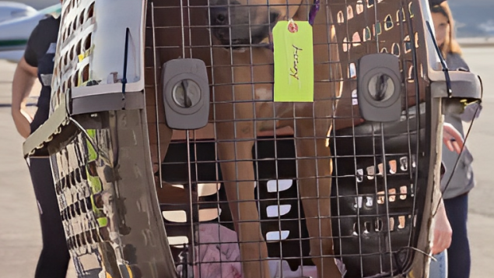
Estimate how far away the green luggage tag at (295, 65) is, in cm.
231.2
